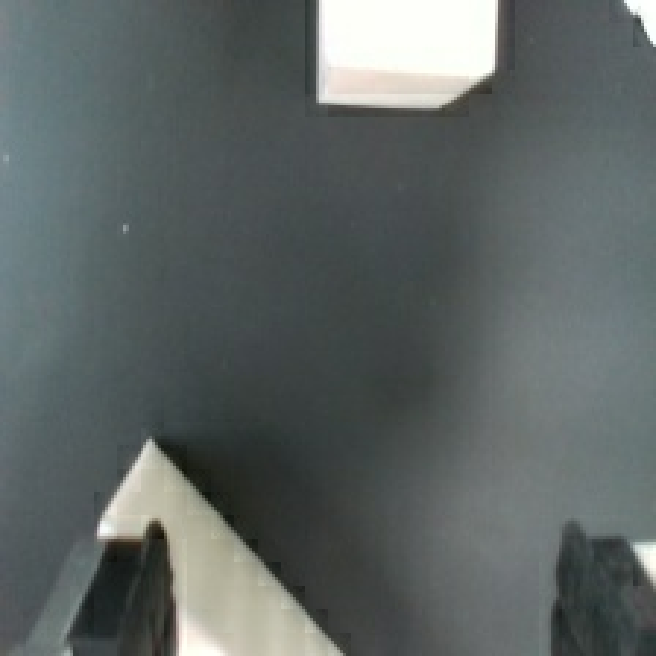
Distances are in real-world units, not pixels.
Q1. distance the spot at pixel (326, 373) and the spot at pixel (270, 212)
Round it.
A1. 1 inch

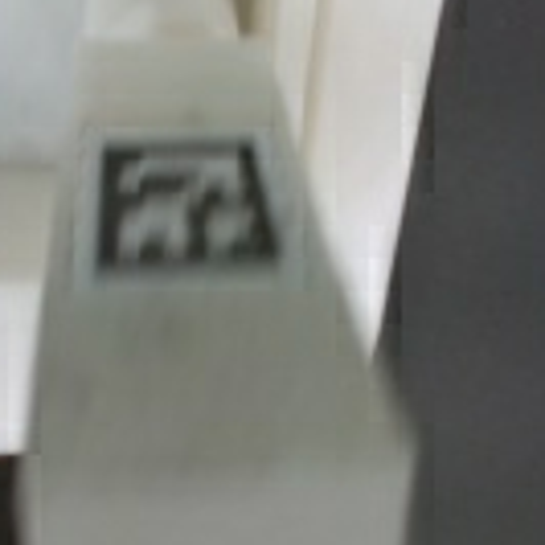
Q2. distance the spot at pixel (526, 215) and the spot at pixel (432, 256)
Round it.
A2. 1 inch

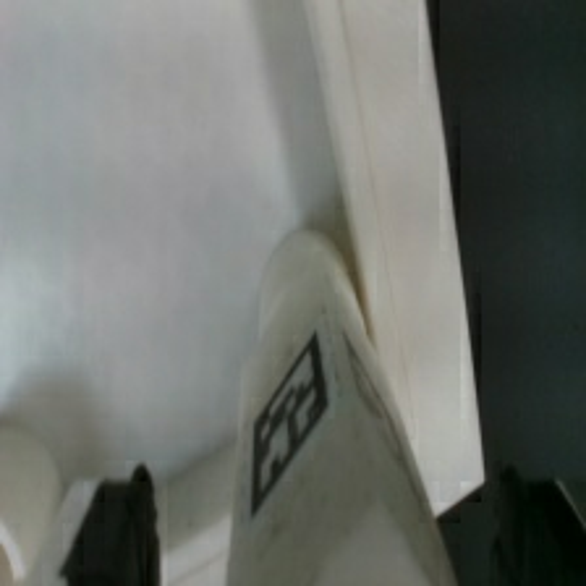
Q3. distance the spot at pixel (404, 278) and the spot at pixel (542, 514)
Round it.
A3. 2 inches

